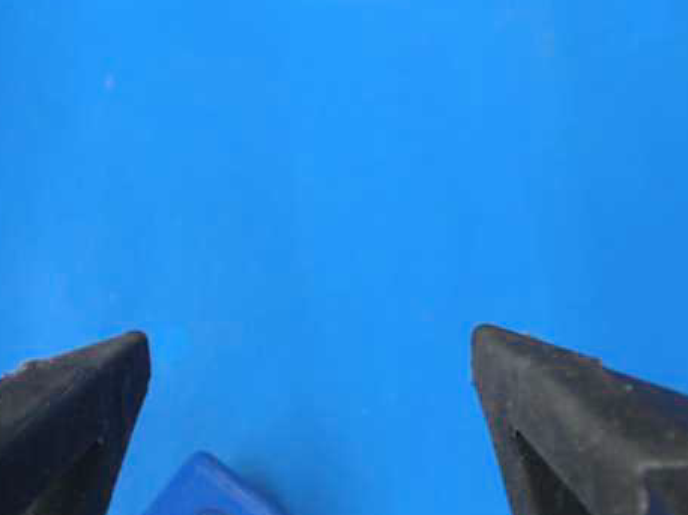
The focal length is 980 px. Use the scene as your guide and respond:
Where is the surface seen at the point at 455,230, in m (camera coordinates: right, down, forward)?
(0.038, -0.009, 0.339)

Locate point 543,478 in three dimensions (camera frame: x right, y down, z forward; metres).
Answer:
(0.027, 0.029, 0.130)

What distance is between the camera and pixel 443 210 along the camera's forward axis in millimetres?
341

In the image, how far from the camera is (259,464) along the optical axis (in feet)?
1.023

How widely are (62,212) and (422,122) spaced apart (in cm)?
13.2

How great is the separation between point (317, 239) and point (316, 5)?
0.307 feet

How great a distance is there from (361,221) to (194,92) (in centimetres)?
7.9

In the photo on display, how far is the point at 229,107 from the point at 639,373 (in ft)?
0.557

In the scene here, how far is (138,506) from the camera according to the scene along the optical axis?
306 mm

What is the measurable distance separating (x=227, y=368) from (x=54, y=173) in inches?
3.80

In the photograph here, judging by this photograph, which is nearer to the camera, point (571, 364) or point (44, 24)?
point (571, 364)

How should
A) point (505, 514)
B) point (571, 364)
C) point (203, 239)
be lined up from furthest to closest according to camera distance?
1. point (203, 239)
2. point (505, 514)
3. point (571, 364)

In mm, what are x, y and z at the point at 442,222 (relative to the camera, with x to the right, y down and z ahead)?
(34, -12, 340)

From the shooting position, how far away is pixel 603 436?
0.103m

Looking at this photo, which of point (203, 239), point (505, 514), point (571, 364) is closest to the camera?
point (571, 364)

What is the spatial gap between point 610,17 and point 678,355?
128 millimetres

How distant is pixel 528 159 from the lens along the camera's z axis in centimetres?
34.8

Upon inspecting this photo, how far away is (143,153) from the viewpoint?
350mm

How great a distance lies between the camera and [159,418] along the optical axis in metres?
0.318

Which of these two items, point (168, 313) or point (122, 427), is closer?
point (122, 427)

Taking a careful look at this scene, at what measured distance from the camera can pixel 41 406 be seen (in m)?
0.111

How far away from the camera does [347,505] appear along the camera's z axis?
30.7 cm
